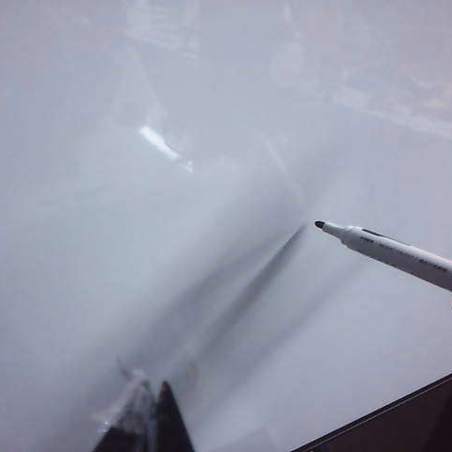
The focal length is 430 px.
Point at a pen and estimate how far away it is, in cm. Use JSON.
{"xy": [403, 257], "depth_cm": 23.0}
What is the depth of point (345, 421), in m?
0.464
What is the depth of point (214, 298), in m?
0.301
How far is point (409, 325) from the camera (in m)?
0.423
